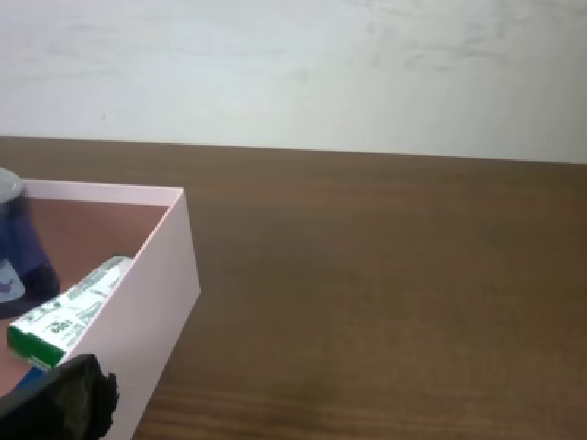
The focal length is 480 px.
The distance from the surface at (325, 234) to the surface at (469, 237) is 5.4 inches.
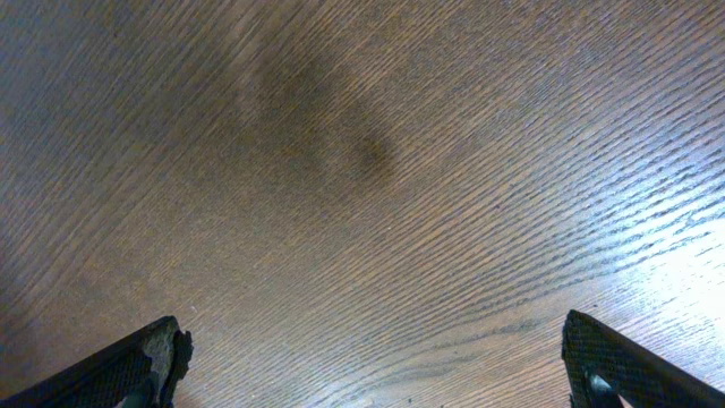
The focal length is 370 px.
The distance from the surface at (561, 363) to the surface at (451, 292) is 3.6 inches.
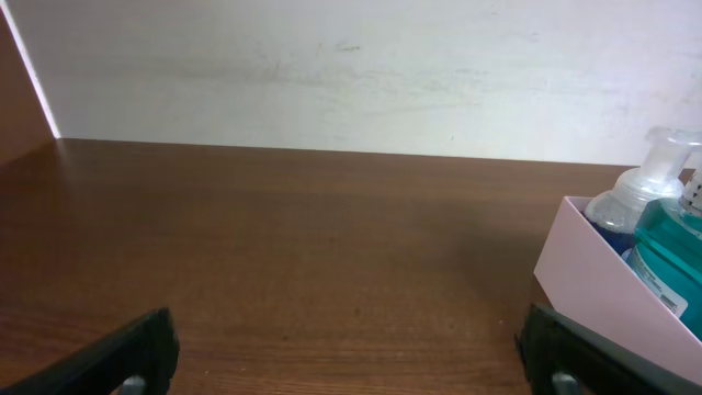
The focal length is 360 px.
The distance from the surface at (421, 324) to the surface at (235, 45) is 19.1 inches.
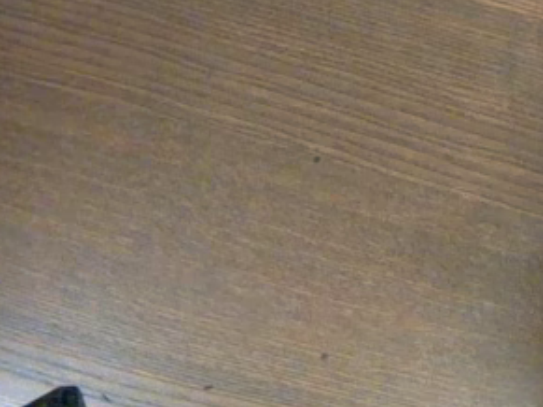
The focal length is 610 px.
The distance from the surface at (66, 271) to the surface at (280, 284) is 4.8 inches.
